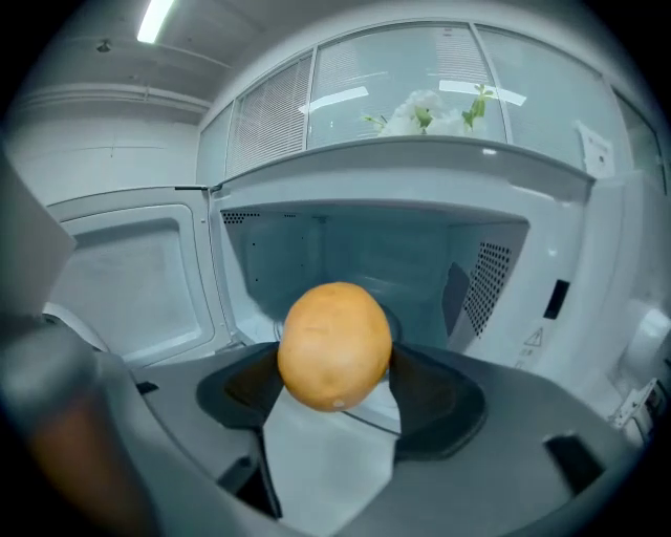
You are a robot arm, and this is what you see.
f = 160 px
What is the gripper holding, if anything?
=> It is holding a round, orange-coloured object that looks like a fruit.
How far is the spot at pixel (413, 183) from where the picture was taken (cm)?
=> 6.8
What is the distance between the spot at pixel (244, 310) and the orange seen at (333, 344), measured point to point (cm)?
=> 22.3
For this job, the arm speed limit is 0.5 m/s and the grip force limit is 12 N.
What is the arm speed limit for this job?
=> The arm speed limit is 0.5 m/s.
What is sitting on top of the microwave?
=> White flowers with green leaves
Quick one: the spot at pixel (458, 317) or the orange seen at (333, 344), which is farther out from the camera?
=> spot at pixel (458, 317)
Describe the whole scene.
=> A gripper with dark fingers holds a round orange item in front of an open white microwave. The microwave's door is swung open to the left, and white flowers are on top of it. Behind it are windows, some with blinds, and a ceiling light is on overhead.
